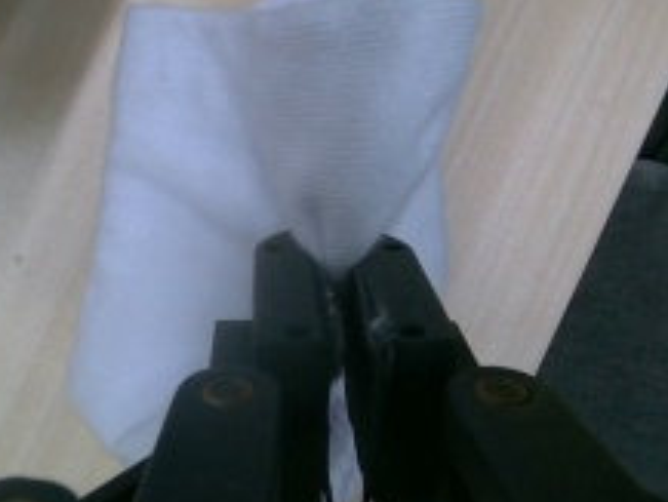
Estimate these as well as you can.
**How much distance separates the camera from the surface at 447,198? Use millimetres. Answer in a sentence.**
Seen from the camera, the surface at 447,198 lies at a depth of 211 mm.

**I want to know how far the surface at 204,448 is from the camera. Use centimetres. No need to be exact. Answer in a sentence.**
From the lens, the surface at 204,448 is about 6 cm away.

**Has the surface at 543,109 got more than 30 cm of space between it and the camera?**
no

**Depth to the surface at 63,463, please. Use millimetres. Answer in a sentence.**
The surface at 63,463 appears at a camera distance of 187 mm.

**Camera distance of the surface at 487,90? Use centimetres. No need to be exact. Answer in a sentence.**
From where the picture was taken, the surface at 487,90 is about 21 cm away.

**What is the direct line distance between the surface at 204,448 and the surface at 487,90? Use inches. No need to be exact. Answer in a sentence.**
The Euclidean distance from the surface at 204,448 to the surface at 487,90 measures 7 in.

